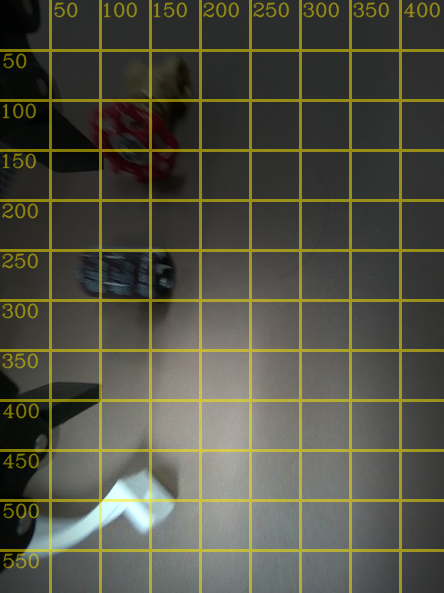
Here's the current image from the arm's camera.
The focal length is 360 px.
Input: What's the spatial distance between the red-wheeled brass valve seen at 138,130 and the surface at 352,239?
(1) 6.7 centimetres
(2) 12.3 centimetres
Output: 2
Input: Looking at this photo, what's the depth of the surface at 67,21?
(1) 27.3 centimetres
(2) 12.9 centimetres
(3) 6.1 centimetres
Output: 1
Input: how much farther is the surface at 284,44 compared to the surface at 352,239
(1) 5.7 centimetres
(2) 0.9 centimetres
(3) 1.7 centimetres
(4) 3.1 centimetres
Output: 4
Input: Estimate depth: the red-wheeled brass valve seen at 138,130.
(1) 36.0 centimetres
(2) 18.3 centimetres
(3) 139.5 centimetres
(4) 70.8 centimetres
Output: 2
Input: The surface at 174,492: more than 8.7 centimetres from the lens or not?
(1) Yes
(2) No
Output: 1
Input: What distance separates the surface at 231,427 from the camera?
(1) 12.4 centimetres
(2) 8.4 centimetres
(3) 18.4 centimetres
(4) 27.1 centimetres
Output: 3
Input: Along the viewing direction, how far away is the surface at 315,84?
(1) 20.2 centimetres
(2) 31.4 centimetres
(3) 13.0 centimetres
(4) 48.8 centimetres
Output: 1
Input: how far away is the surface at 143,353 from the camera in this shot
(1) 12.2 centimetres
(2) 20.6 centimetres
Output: 2
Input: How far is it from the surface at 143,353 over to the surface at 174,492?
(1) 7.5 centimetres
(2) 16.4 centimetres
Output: 1
